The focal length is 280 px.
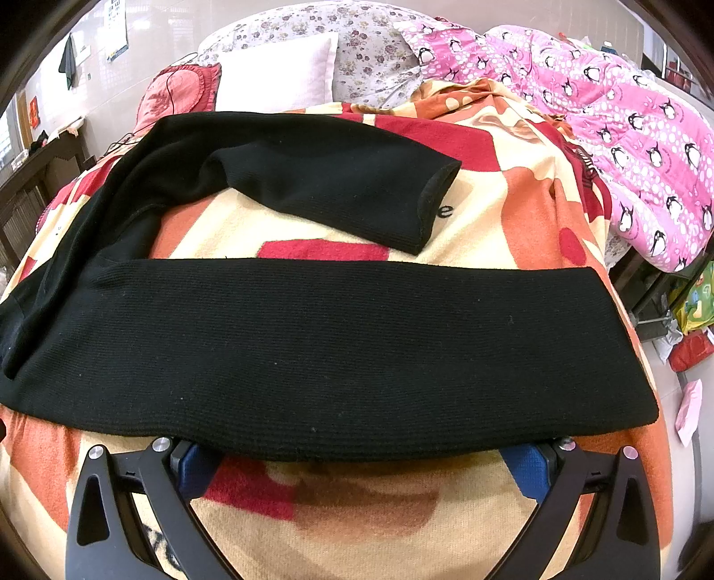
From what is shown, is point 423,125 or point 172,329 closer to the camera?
point 172,329

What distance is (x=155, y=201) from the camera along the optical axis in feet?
0.597

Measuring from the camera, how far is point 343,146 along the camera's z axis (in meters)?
0.200

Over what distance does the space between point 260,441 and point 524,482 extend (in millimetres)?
89

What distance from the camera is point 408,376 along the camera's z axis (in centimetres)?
9.9

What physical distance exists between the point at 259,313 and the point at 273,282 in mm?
21

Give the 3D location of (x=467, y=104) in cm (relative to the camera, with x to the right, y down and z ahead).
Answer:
(23.9, -45.7, 46.5)

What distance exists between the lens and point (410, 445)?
7.4 cm

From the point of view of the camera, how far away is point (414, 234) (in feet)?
0.526

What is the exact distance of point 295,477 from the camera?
90 millimetres

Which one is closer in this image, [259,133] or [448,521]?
[448,521]

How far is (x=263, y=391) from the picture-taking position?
0.091 m

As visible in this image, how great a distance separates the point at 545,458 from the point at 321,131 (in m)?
0.256

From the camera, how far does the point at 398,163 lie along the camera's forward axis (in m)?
0.185

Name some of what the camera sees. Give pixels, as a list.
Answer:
- pink penguin quilt (625, 125)

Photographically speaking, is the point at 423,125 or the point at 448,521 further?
the point at 423,125

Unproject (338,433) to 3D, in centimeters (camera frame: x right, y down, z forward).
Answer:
(-0.7, 3.9, 7.7)

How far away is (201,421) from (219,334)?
4.9 cm
